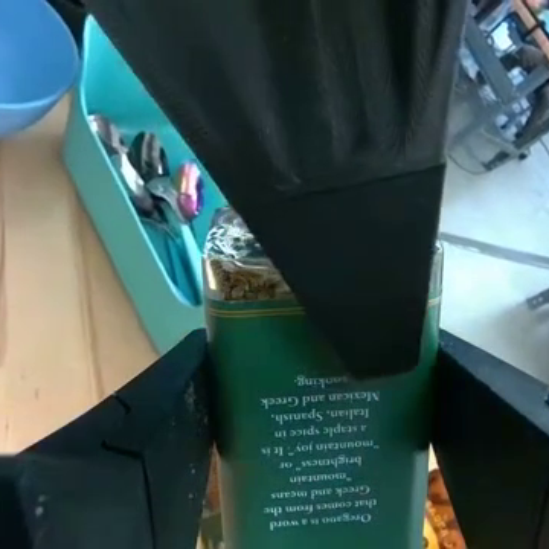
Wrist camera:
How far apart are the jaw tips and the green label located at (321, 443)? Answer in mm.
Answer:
25 mm
